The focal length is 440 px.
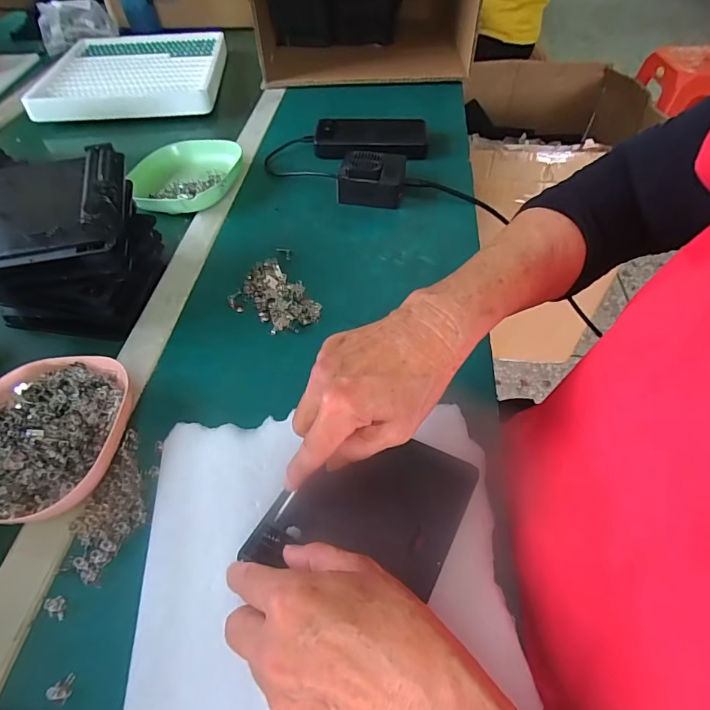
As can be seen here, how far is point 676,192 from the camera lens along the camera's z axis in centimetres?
30.2

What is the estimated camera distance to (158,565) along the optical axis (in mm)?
275

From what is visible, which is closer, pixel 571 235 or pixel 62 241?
pixel 571 235

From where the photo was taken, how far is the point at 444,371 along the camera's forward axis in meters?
0.26

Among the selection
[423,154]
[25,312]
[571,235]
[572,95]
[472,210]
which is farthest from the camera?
[572,95]

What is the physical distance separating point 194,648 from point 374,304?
0.31 m

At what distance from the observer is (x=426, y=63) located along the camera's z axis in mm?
872

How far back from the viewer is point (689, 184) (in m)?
0.30

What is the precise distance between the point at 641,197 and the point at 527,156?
0.62 metres

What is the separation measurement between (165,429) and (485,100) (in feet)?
4.19

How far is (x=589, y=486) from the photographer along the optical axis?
0.812ft

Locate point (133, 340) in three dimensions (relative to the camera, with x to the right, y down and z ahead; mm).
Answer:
(-209, -14, 402)

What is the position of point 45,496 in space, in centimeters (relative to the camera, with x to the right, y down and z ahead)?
(-21.4, 9.7, 29.2)

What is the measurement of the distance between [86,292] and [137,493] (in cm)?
19.0

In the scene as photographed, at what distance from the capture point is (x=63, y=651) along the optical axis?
25.5cm

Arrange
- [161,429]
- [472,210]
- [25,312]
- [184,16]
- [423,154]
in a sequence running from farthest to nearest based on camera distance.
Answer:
[184,16] > [423,154] > [472,210] > [25,312] > [161,429]

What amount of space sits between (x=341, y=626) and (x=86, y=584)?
18.8cm

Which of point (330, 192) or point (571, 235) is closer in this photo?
point (571, 235)

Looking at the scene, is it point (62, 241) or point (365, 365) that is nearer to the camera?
point (365, 365)

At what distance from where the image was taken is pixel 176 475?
0.31 meters

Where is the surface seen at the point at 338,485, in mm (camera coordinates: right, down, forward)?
(-12, 90, 300)

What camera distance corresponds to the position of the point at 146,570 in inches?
10.77

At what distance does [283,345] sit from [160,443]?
0.438ft
